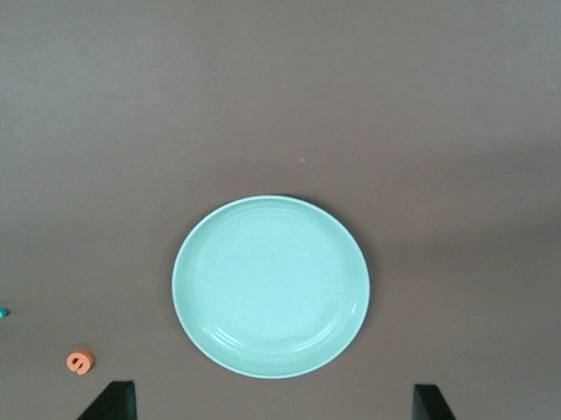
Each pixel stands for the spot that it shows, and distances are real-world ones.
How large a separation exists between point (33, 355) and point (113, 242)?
168 mm

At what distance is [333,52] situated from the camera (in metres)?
0.448

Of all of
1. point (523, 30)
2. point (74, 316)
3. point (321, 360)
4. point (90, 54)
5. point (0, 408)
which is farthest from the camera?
point (0, 408)

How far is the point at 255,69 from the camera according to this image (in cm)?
45.6

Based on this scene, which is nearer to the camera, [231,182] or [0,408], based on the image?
[231,182]

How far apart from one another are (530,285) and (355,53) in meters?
0.302

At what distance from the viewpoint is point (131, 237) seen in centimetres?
50.4

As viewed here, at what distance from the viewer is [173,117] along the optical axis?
1.548ft

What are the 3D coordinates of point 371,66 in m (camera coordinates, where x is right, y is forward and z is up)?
(0.086, 0.448, 0.135)

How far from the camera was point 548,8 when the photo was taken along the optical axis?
1.396 ft

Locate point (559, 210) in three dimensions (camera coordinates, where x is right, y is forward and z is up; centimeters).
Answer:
(28.4, 46.8, 0.0)

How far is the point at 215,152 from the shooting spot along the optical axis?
477mm

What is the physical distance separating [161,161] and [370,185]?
20.9 centimetres

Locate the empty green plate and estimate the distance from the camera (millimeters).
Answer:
[272,287], 503 millimeters

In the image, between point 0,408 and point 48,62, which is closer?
point 48,62

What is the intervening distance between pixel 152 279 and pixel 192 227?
73 millimetres

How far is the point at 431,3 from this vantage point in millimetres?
432

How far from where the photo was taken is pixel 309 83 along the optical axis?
0.456 m
